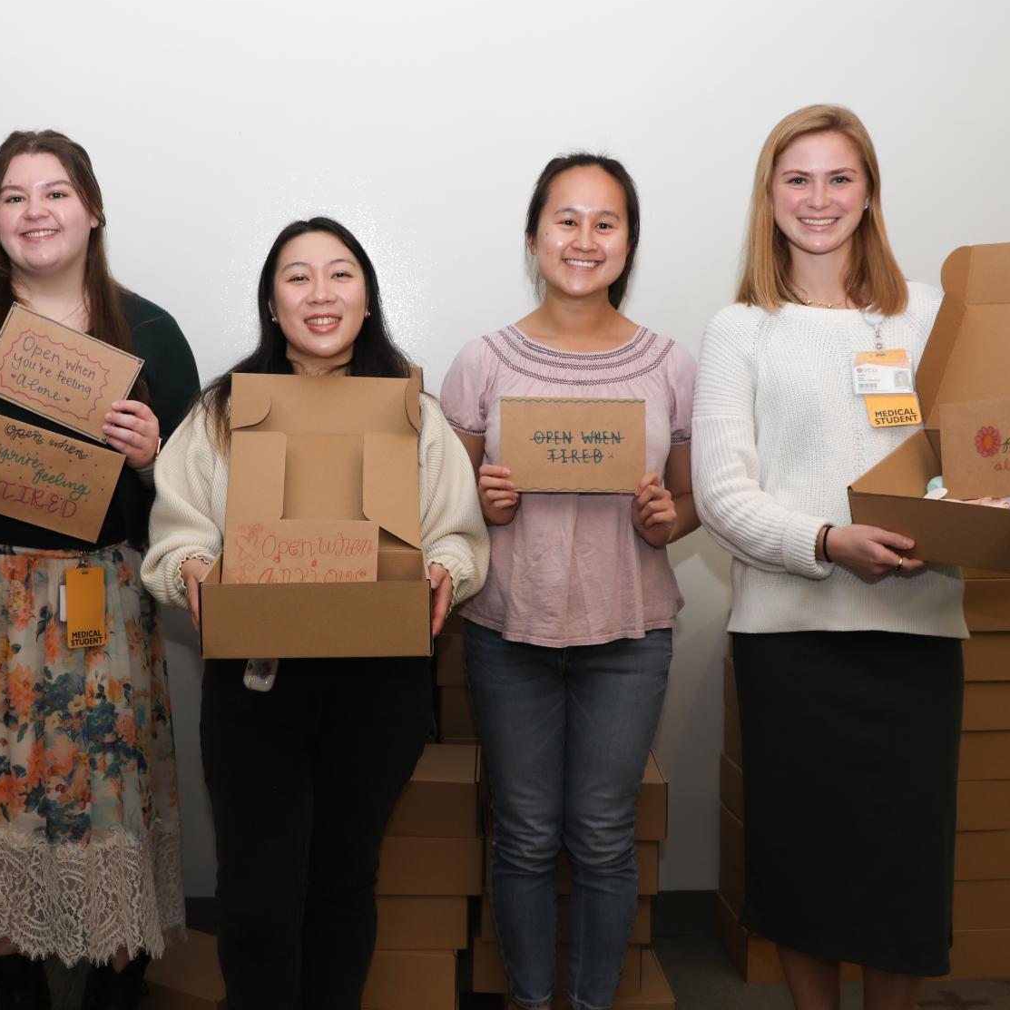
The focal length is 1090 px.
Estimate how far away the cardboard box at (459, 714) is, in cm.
239.5
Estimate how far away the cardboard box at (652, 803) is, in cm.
213.7
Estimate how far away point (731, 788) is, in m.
2.578
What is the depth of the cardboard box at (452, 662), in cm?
237.3
